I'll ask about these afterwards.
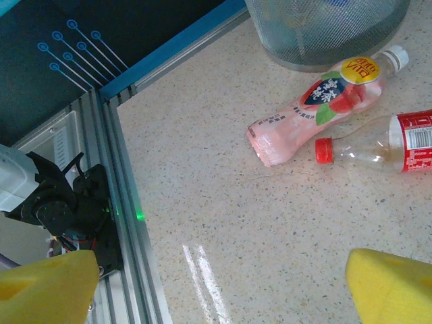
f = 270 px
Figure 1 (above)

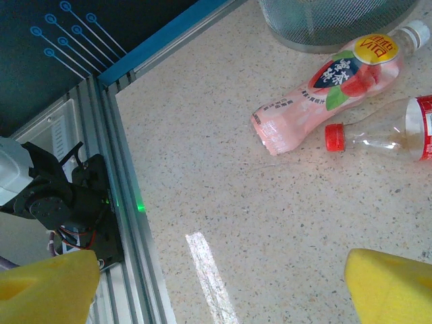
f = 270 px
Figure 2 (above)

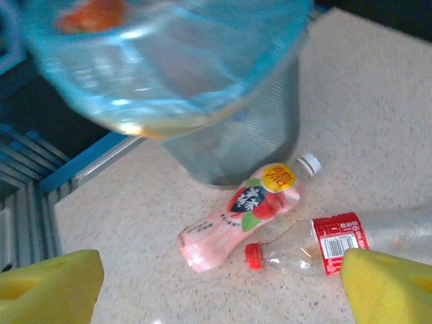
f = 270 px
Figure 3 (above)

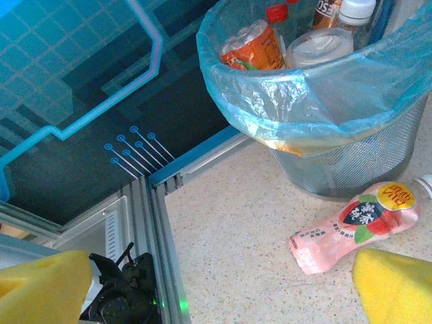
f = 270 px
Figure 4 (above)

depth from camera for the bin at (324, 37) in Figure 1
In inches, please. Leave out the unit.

12.8

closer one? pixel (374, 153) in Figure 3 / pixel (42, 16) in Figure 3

pixel (42, 16) in Figure 3

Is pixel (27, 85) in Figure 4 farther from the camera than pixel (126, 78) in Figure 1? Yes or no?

no

